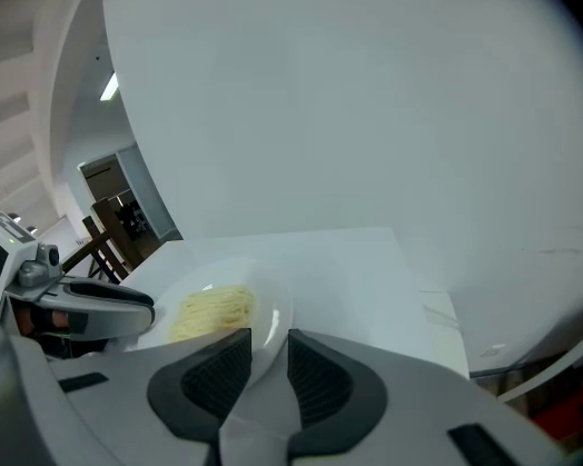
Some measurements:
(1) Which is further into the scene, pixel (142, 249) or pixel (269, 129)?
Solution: pixel (142, 249)
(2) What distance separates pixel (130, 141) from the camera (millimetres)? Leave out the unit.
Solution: 2393
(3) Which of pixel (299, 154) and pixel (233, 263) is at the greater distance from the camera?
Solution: pixel (299, 154)
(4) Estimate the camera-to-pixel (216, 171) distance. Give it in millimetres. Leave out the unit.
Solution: 368
